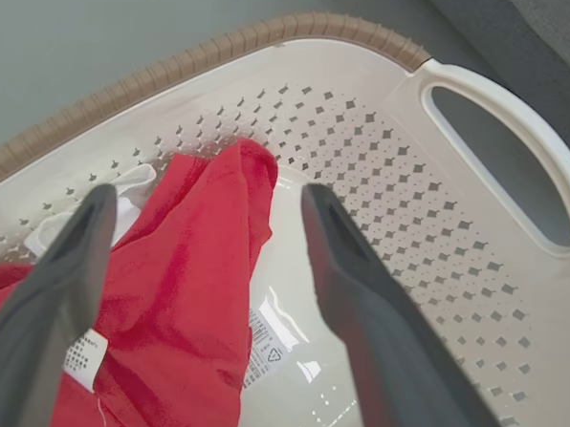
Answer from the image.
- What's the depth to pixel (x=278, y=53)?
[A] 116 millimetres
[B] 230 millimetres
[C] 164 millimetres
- B
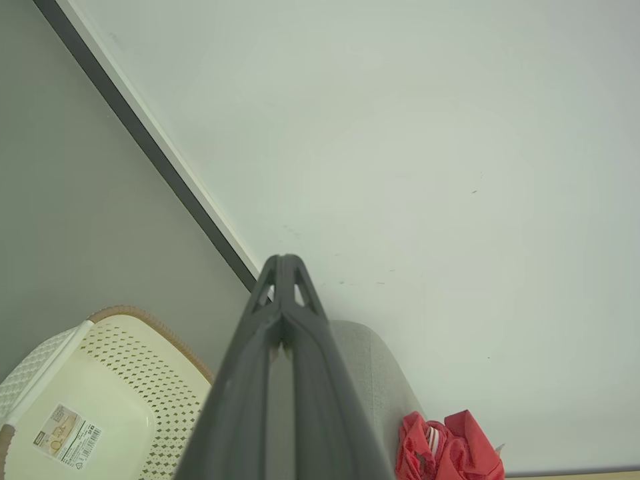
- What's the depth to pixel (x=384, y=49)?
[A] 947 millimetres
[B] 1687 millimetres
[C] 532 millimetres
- C
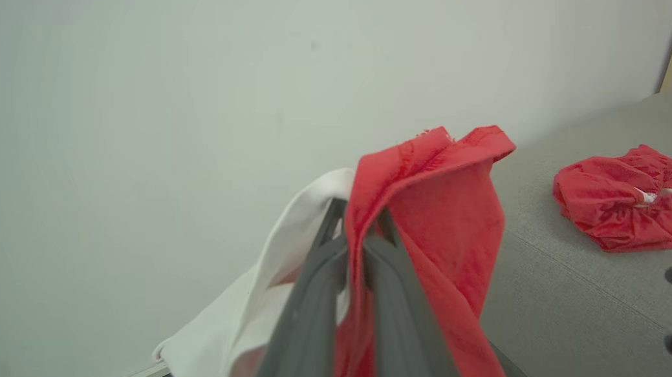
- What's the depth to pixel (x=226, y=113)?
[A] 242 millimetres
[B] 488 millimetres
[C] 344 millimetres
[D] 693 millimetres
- B
